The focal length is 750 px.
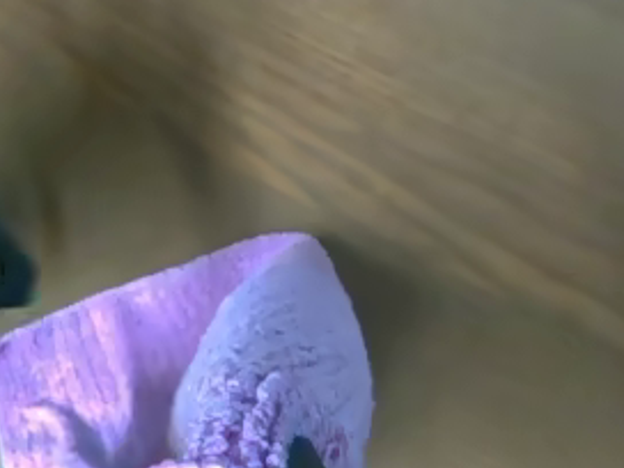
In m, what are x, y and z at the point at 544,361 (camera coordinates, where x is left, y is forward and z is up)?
(-0.116, 0.384, -0.064)

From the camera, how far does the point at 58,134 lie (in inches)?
15.14

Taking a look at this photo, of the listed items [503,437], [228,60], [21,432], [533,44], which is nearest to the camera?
[21,432]

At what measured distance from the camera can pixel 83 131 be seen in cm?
38.7

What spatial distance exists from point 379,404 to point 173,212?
0.463 feet

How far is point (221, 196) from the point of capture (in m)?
0.387

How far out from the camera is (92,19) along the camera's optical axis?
408mm

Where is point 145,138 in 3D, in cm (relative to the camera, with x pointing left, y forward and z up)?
(8.9, 39.0, 5.1)

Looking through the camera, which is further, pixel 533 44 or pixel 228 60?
pixel 533 44

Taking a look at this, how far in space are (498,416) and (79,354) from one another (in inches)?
8.09

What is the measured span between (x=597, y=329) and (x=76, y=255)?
268mm

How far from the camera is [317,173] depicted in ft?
1.306

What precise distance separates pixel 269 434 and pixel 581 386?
0.328m

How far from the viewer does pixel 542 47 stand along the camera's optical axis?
0.442 meters

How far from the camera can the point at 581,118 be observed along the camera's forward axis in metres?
0.430

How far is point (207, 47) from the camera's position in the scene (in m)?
0.412

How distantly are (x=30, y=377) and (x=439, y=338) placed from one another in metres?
0.199

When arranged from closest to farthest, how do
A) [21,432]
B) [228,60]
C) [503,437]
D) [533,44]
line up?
[21,432]
[503,437]
[228,60]
[533,44]

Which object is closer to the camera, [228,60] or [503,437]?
[503,437]

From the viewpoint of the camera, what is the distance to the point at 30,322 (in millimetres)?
351

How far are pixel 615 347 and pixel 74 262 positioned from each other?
27.8 cm

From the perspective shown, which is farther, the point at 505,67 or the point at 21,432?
the point at 505,67

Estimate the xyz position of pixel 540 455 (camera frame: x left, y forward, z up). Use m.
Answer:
(-0.109, 0.369, -0.107)
